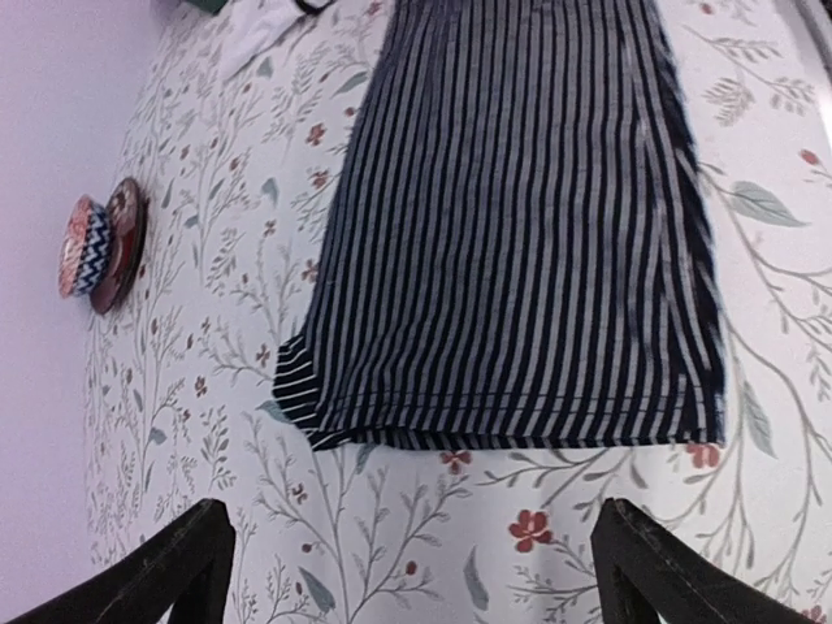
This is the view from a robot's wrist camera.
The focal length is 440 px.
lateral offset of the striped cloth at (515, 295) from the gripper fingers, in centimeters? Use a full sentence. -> Laterally, the striped cloth lies away from the gripper tips by 4.0 cm to the right.
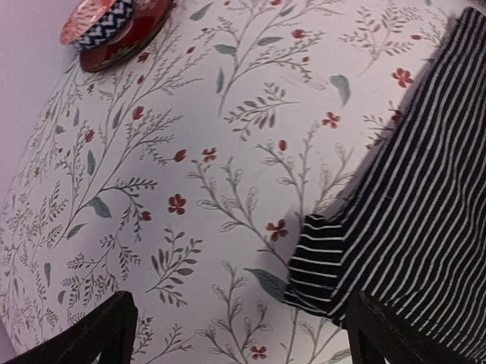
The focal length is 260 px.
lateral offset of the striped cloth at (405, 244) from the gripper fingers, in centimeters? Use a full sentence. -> Laterally, the striped cloth lies away from the gripper tips by 9.4 cm to the right.
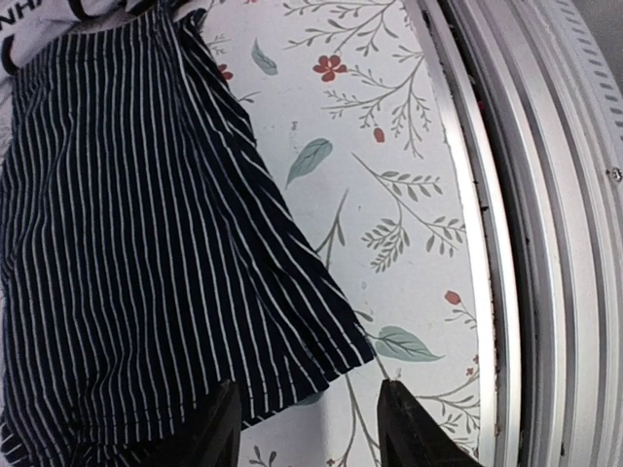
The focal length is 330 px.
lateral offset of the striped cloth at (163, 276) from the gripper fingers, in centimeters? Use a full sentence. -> Laterally, the striped cloth lies away from the gripper tips by 6.8 cm to the left.
